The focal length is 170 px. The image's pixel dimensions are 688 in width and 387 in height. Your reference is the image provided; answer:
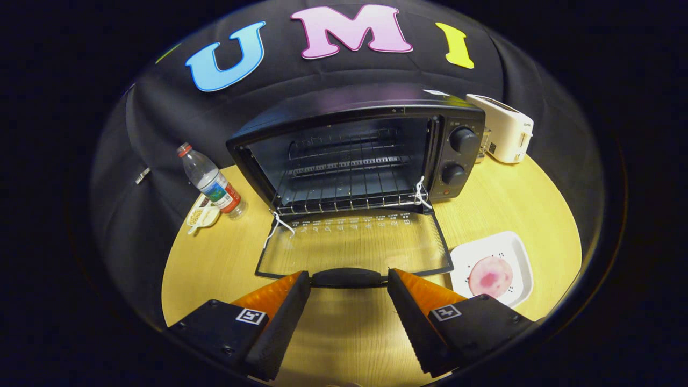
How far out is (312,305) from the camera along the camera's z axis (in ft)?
0.657

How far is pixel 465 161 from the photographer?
7.94 inches

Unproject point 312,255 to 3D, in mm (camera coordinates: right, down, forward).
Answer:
(-59, 109, 259)

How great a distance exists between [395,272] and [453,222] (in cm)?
18.6

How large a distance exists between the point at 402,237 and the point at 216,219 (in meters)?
0.438

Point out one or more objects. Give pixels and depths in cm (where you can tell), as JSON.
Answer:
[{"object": "wire rack", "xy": [344, 185]}, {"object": "small white dish", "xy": [201, 217], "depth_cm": 35.1}, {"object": "food", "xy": [490, 276]}]

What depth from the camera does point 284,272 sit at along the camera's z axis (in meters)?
0.242

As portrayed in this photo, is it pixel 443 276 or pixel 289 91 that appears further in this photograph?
pixel 289 91

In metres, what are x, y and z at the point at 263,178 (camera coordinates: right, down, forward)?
(-0.122, -0.028, 0.225)

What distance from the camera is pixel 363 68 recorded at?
39.8 centimetres

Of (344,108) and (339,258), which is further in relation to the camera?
(339,258)

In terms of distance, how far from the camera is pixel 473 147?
173 mm

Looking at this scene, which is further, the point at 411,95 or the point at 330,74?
the point at 330,74

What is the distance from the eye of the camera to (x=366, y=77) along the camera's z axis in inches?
16.75

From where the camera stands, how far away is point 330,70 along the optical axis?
396 mm

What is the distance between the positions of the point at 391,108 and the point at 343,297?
0.910 ft

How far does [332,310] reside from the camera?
191 millimetres

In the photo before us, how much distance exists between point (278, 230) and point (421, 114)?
311 mm
